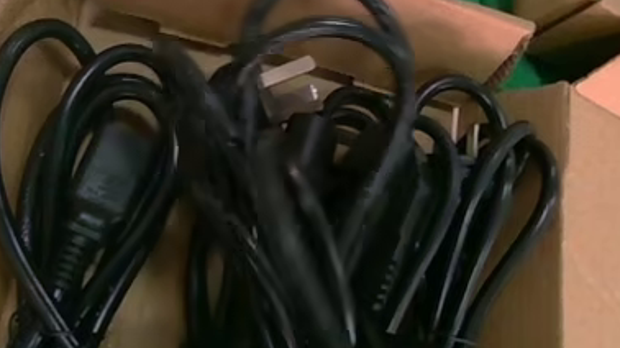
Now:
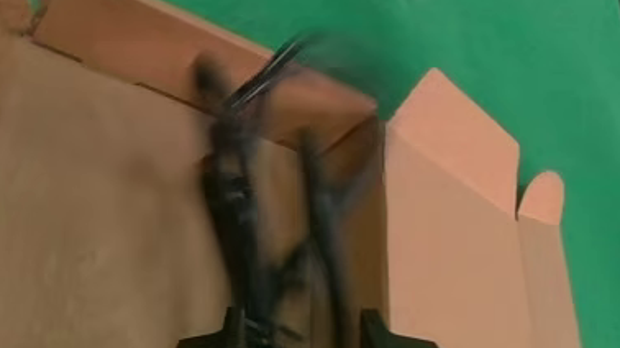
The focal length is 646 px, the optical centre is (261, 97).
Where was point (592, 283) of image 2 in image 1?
out of view
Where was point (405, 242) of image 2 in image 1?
out of view
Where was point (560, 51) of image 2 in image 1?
out of view
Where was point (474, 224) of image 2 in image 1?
out of view
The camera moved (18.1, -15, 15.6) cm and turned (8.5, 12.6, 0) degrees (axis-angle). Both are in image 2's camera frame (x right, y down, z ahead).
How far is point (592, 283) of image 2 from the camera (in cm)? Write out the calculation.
Same point in image 1: out of view, so can't triangulate
Depth ≈ 47.4 cm
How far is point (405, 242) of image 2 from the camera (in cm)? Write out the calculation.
Same point in image 1: out of view, so can't triangulate
Depth ≈ 32.4 cm
